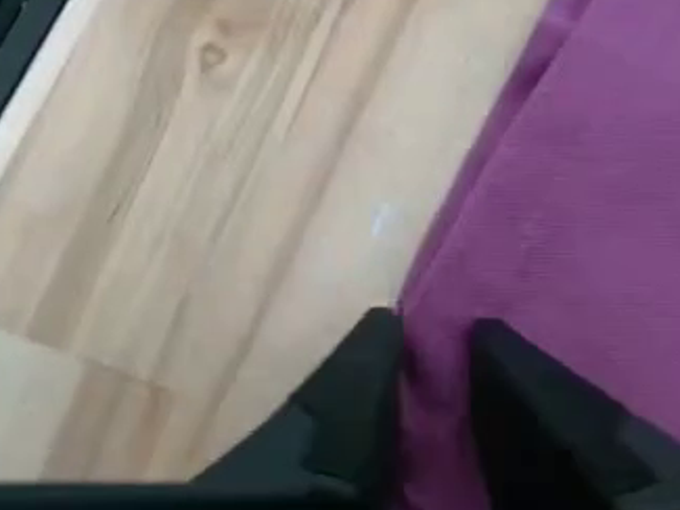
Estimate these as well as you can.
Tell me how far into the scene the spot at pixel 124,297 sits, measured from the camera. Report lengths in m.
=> 0.118 m.
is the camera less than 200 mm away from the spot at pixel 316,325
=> Yes.
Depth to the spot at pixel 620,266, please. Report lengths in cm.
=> 11.0 cm.
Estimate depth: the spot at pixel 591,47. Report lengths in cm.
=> 12.2 cm.
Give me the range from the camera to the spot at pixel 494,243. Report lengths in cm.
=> 11.3 cm.
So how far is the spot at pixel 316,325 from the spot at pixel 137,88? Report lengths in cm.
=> 5.7 cm.
